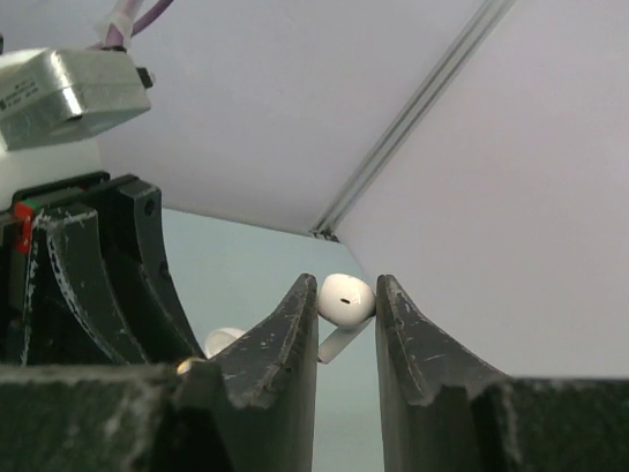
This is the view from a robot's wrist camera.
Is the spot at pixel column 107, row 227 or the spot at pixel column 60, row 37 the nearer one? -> the spot at pixel column 107, row 227
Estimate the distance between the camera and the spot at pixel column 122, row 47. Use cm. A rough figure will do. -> roughly 21 centimeters
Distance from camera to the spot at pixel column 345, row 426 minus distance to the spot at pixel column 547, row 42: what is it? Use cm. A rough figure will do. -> roughly -13 centimeters
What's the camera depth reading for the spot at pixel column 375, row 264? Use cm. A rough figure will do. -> roughly 100 centimeters
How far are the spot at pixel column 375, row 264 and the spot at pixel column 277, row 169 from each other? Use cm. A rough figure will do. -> roughly 27 centimeters
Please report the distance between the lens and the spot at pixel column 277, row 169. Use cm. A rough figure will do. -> roughly 95 centimeters
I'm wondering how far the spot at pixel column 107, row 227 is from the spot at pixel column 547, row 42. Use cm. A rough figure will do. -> roughly 79 centimeters
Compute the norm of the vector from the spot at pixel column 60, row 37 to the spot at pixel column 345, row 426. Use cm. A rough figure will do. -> roughly 62 centimeters
